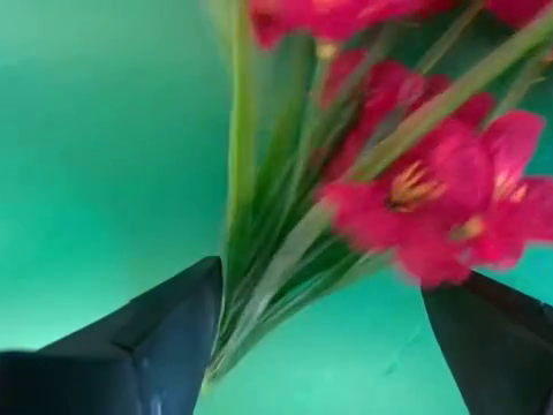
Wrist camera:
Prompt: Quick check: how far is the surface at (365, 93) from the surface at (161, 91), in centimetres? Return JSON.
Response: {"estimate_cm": 6.4}

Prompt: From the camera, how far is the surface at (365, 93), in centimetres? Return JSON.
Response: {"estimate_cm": 9.1}

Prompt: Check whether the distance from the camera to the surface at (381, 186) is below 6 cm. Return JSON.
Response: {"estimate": false}

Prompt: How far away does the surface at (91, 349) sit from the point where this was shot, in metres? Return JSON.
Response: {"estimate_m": 0.055}

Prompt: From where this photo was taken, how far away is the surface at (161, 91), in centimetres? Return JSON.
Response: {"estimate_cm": 11.8}

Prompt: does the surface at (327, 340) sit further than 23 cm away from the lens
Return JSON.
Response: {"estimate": false}

